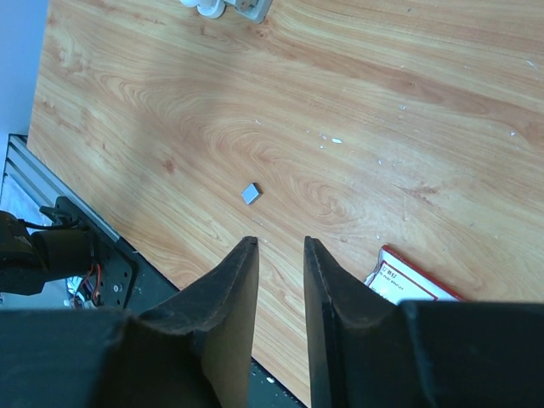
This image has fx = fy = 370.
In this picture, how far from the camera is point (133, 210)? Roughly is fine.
44 cm.
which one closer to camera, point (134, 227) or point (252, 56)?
Point (252, 56).
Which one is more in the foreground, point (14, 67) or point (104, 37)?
Point (104, 37).
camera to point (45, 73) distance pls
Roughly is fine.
55 cm.
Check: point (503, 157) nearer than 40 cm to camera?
Yes.
